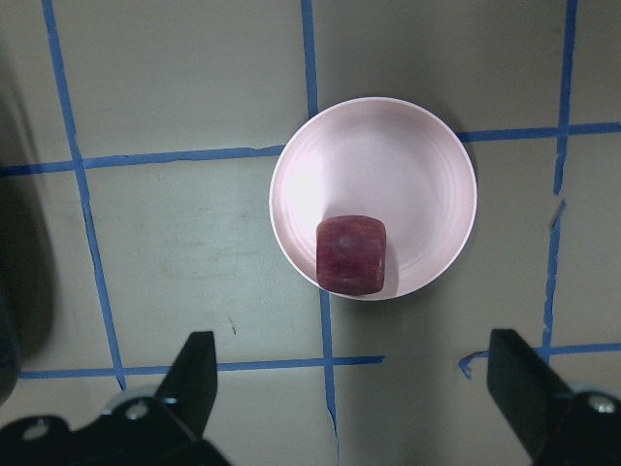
How far sideways must you move the gripper to be aligned with the plate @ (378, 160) (cm)?
right: 4.1 cm

If I want the jaws centered on the plate vertically in the wrist view, how far up or down do I go (cm)?
up: 4.7 cm

Check the distance from my fingertips to the apple. Report lengths in cm.
23.5 cm

depth from camera for the plate
Report lengths in cm.
44.4 cm

